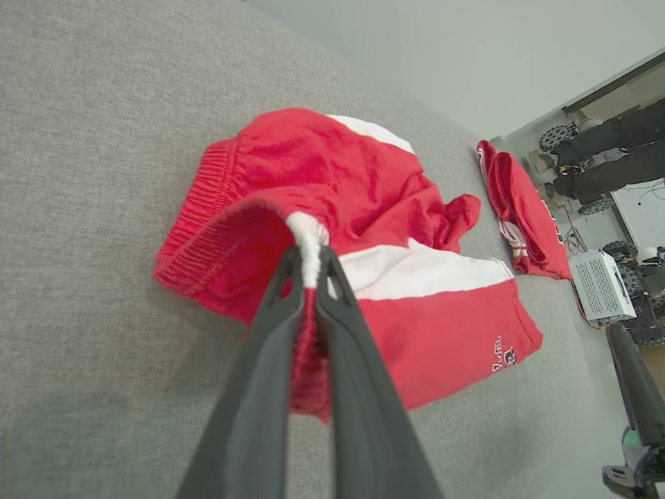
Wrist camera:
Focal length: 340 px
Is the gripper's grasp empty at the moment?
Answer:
No, its two fingers are pinching a piece of clothing.
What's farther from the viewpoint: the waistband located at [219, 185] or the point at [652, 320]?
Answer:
point at [652, 320]
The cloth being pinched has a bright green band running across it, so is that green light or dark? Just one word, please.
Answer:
White
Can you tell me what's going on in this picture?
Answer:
A dark two-fingered gripper is pinching a crumpled red and white garment on a grey fabric-like surface. Another red piece of cloth lies folded near the far edge. Beyond it are someone's legs in dark trousers, a white box with vents and part of what looks like another robot arm.
